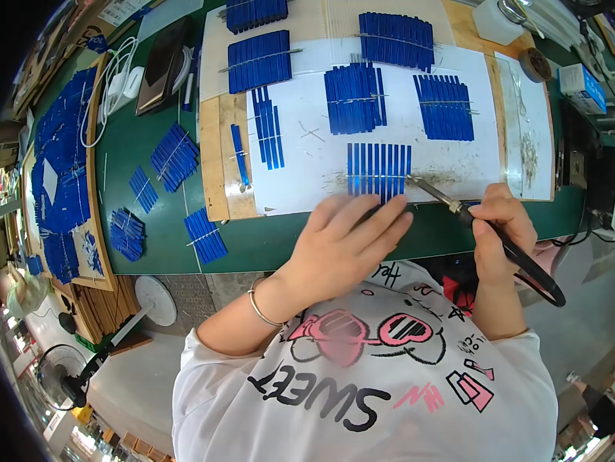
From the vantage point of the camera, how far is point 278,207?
0.850ft

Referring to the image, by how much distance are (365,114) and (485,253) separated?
0.177 metres

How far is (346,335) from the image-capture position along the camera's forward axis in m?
0.223

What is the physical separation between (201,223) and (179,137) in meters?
0.126

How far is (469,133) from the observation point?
0.679 feet

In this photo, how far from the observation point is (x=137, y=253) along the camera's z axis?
32.4 centimetres

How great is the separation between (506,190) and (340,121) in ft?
0.595

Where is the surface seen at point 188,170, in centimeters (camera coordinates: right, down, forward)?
(-16.3, -8.0, 28.5)

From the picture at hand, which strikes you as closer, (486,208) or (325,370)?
(486,208)

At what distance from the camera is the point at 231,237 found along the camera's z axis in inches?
11.95

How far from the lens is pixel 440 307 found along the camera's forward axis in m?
0.289

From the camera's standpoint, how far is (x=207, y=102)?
0.238 metres

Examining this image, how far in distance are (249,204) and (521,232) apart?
0.275 meters

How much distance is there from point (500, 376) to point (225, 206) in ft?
1.199

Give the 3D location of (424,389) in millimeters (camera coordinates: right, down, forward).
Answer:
(103, 149, 164)

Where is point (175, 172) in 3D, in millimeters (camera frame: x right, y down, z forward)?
(-188, -80, 288)

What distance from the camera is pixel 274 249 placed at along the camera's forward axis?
0.963ft

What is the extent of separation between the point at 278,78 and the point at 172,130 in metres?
0.173

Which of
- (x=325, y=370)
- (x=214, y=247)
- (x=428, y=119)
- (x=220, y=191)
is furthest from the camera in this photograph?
(x=214, y=247)

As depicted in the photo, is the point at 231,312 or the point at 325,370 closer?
the point at 325,370

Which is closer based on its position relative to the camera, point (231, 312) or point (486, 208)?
point (486, 208)

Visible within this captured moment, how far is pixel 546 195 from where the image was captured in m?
0.207

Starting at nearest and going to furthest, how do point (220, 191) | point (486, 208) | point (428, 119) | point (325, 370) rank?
point (486, 208)
point (325, 370)
point (428, 119)
point (220, 191)
